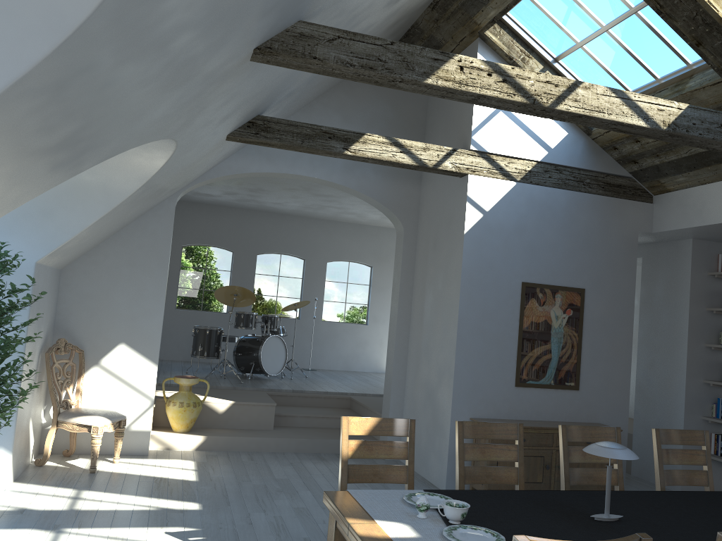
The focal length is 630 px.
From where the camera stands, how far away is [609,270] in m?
6.59

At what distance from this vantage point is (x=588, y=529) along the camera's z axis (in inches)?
110

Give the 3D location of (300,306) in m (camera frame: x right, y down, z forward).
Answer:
(-1.02, 0.60, 10.50)

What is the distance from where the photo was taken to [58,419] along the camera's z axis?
5.72 meters

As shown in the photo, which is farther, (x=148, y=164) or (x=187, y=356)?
(x=187, y=356)

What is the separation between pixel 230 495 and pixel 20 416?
185 centimetres

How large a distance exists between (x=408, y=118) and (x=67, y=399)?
4740mm

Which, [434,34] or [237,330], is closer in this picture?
[434,34]

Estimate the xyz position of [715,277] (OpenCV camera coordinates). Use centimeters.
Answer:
(390, 7, 688)

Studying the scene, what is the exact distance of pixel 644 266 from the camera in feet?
24.9

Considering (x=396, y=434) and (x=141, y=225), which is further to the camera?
(x=141, y=225)

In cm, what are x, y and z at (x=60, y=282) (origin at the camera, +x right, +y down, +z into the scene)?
(-300, 12, 625)

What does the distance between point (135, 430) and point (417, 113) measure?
4.71m

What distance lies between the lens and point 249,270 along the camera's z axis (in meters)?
11.9

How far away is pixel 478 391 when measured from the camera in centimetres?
609

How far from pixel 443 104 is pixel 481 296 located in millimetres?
2300

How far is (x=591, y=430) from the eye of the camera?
4204 mm

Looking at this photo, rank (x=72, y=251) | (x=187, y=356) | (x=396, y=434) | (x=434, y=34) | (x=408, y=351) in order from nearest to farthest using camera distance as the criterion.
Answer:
(x=396, y=434) < (x=72, y=251) < (x=434, y=34) < (x=408, y=351) < (x=187, y=356)

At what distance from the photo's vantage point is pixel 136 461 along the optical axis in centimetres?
612

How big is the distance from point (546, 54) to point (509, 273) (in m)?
2.25

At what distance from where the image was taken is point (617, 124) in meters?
4.41

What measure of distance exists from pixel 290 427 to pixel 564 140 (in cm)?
463

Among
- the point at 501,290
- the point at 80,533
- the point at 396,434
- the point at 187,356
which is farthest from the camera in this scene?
the point at 187,356
